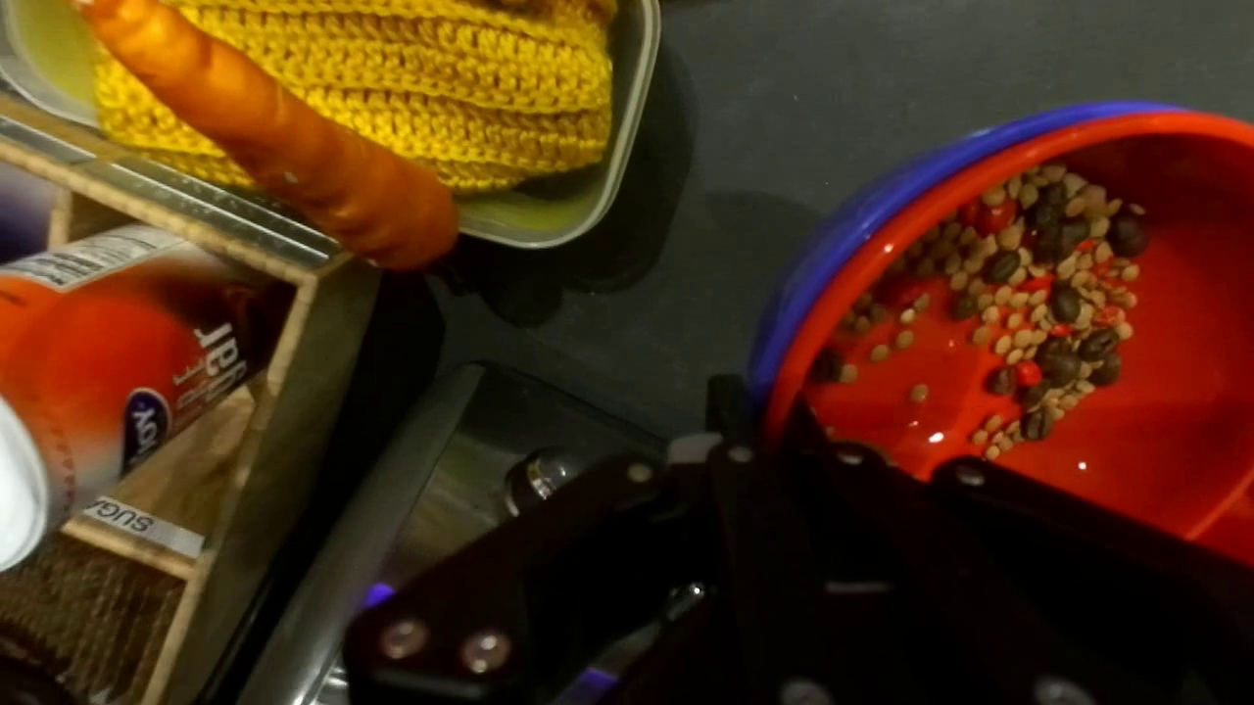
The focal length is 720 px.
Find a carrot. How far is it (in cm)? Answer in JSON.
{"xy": [323, 176], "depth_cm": 19.5}
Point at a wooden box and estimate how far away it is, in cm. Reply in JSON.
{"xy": [285, 361], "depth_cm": 27.5}
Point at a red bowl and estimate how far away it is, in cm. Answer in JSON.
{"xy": [1167, 392], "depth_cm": 18.5}
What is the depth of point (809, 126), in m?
0.315
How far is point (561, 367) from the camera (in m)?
0.371
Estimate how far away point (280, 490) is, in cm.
33.6
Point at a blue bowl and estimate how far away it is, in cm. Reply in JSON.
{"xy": [842, 224], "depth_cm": 14.0}
